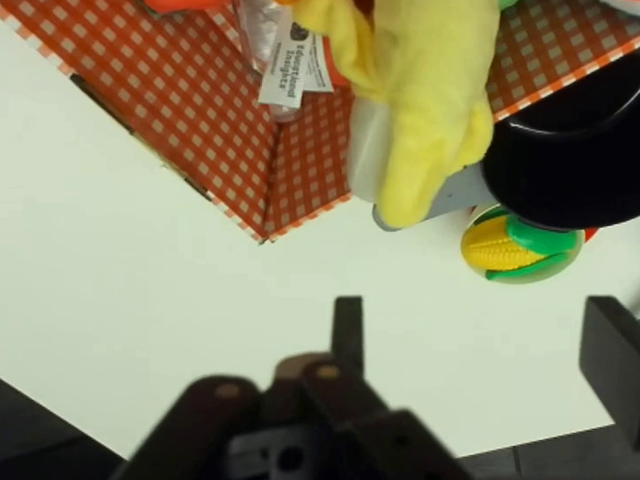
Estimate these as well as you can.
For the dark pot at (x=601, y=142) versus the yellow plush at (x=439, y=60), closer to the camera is the yellow plush.
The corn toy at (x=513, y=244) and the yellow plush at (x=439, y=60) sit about 20.0 centimeters from each other.
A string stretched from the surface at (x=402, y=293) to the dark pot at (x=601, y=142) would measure 20.8 centimeters.
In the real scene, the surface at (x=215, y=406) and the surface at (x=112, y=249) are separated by 43.5 centimeters, point to point.
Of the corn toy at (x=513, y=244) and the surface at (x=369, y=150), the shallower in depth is the surface at (x=369, y=150).
